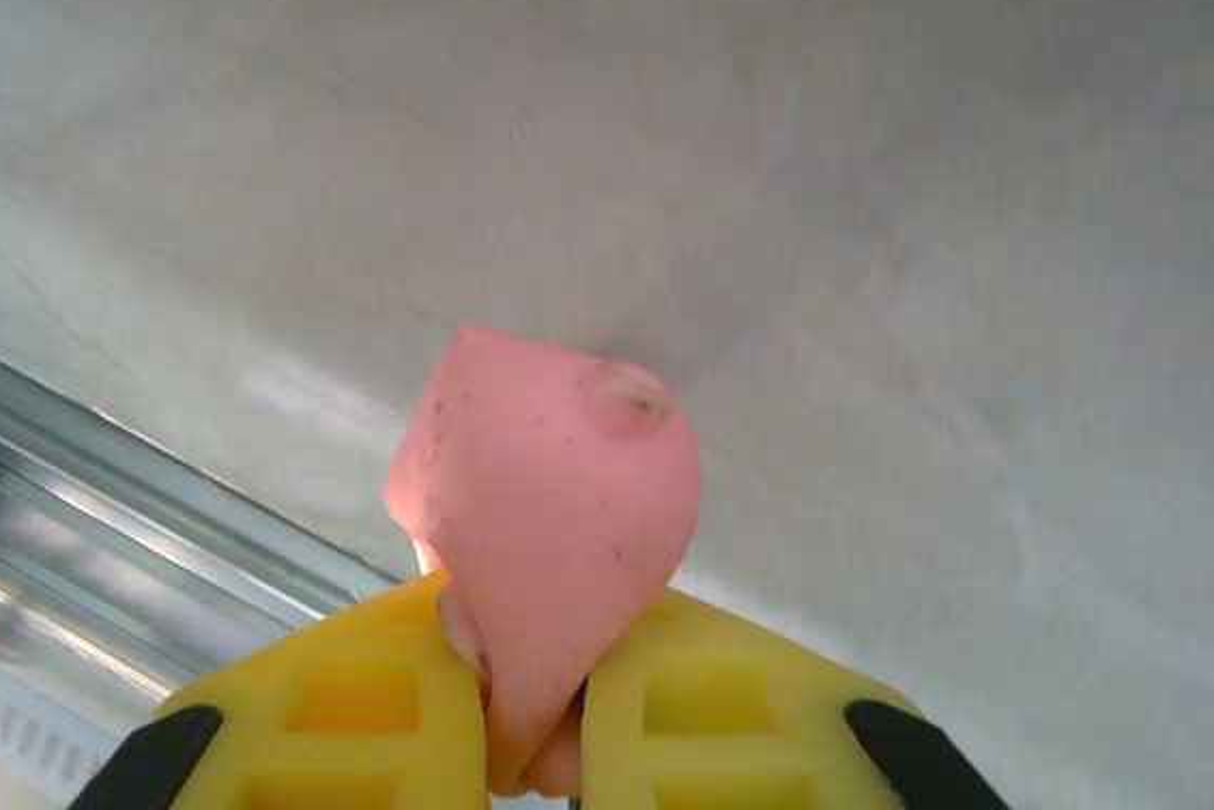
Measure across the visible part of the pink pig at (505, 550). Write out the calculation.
True size ≈ 2.4 cm
Opposite edges: (385, 495), (639, 612)
Size in the image = √((639 − 385)² + (612 − 495)²) = 280 px
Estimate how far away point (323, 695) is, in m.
0.069
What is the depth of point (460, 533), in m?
0.067
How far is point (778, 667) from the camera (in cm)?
6.8
